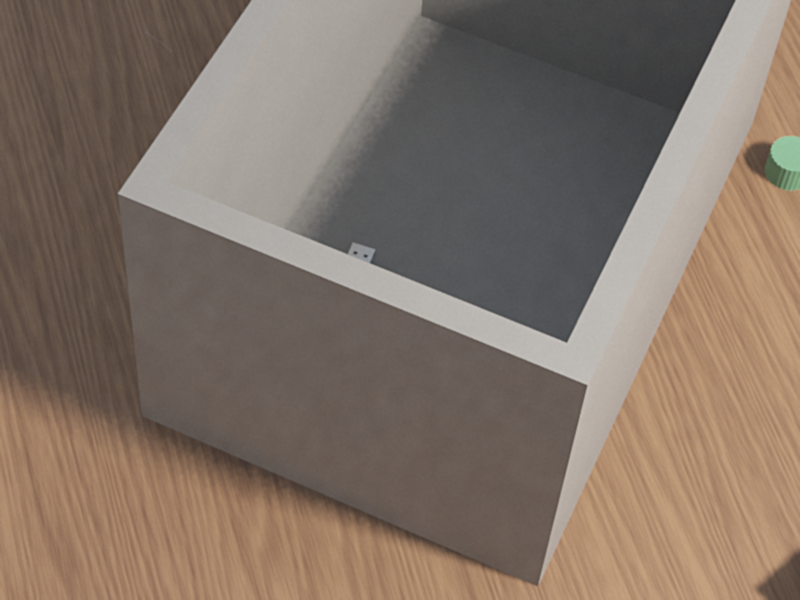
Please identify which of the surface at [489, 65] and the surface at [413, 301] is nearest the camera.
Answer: the surface at [413, 301]
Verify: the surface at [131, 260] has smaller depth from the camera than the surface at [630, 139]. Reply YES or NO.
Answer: YES
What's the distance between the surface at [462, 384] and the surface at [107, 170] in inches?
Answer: 11.7 inches
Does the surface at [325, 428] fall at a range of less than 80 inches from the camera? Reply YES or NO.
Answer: YES
